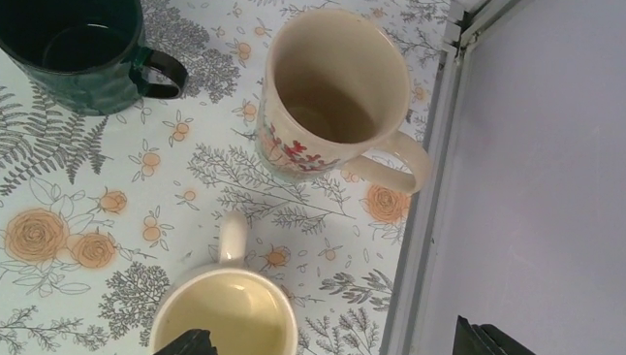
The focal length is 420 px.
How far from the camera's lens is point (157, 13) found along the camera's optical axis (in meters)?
0.382

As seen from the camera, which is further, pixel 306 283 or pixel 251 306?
pixel 306 283

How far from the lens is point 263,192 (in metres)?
0.370

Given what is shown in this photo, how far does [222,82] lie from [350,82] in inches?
5.06

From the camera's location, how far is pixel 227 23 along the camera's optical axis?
39.8 cm

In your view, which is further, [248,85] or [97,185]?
[248,85]

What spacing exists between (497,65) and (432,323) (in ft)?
0.935

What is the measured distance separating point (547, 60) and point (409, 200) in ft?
0.584

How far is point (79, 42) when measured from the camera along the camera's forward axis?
1.139ft

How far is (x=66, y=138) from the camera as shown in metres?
0.339

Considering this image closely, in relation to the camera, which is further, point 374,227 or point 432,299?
point 432,299

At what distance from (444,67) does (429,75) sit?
0.034m

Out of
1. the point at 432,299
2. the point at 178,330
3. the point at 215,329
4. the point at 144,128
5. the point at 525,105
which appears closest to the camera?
the point at 178,330

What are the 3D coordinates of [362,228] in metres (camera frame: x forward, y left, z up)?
(0.386, -0.047, -0.048)

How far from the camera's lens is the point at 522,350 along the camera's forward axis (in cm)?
7.3

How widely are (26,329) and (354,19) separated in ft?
1.029

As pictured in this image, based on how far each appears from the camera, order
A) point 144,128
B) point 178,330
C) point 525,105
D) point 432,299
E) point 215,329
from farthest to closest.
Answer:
point 432,299
point 525,105
point 144,128
point 215,329
point 178,330

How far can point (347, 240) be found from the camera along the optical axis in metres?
0.380

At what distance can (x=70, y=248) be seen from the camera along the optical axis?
0.321 meters

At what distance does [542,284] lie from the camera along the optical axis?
29.5 cm

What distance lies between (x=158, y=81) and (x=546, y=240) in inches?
13.44

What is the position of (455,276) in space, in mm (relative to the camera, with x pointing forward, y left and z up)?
(404, -144, -100)

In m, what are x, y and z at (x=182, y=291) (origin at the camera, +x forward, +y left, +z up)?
(0.260, 0.081, -0.071)
